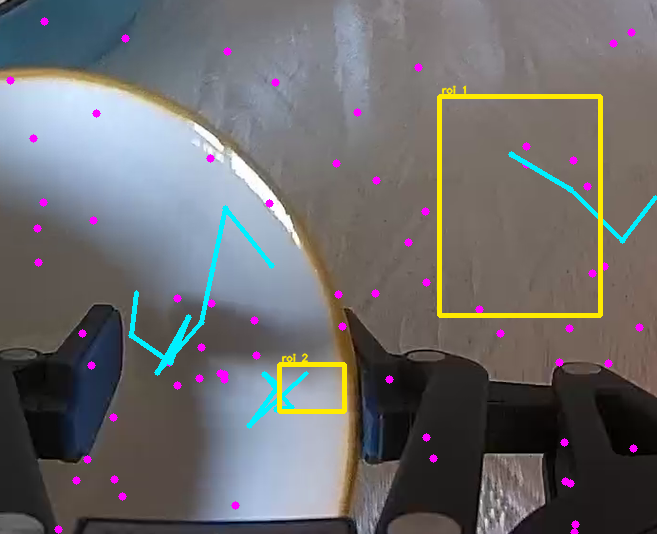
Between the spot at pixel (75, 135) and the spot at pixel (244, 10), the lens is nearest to the spot at pixel (75, 135).
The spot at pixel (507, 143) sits 204 mm from the camera.
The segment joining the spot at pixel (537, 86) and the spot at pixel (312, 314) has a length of 133 mm.
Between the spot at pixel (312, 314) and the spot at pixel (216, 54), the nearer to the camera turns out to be the spot at pixel (312, 314).
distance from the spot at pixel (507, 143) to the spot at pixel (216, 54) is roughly 97 mm
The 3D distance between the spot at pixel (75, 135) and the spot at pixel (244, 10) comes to 114 mm.
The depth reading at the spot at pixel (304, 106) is 212 mm.
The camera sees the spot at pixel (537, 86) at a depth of 209 mm.
